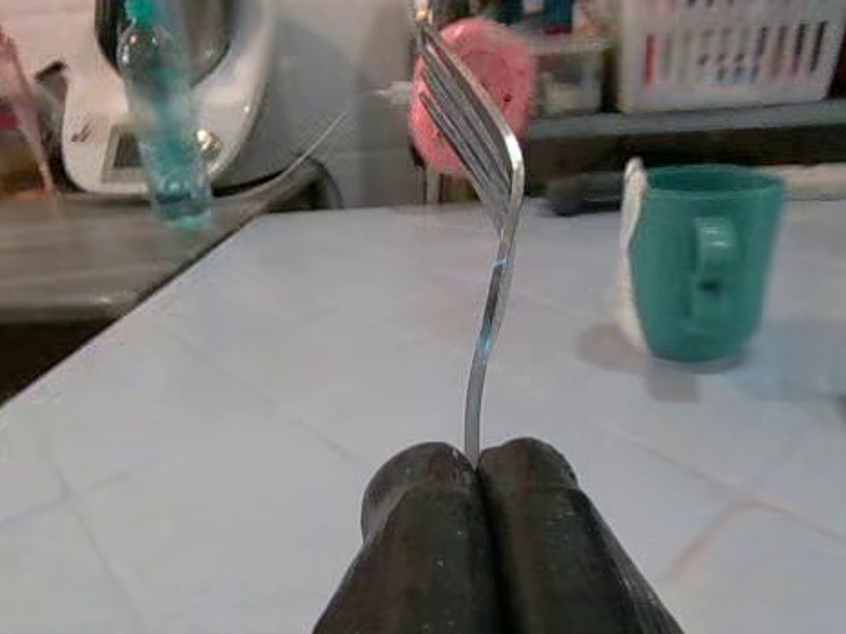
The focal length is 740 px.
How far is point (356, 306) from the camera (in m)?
0.533
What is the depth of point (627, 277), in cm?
38.9
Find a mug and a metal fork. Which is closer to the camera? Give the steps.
Mug: at (710, 218), depth: about 33.8 cm
Metal fork: at (452, 109), depth: about 12.0 cm
Comparison: 12.0 < 33.8
Answer: metal fork
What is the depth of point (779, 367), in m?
0.387
